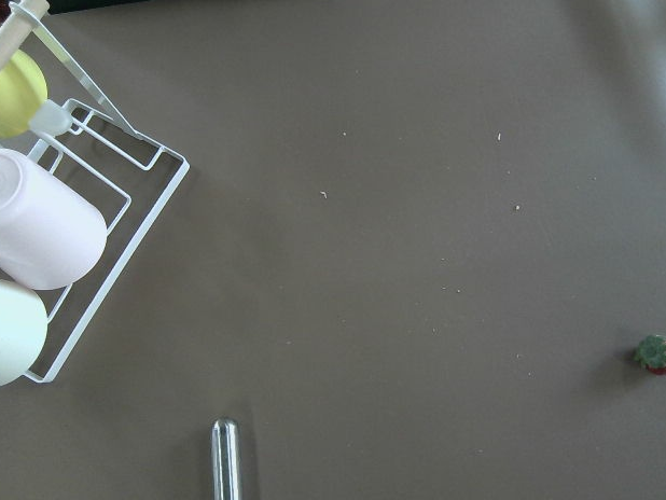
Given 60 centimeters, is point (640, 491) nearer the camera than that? Yes
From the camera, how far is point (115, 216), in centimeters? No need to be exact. 46 centimeters
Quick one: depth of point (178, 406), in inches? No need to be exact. 16 inches
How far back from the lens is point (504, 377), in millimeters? 427 millimeters
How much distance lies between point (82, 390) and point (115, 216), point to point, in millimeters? 154 millimeters
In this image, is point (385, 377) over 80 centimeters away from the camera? No
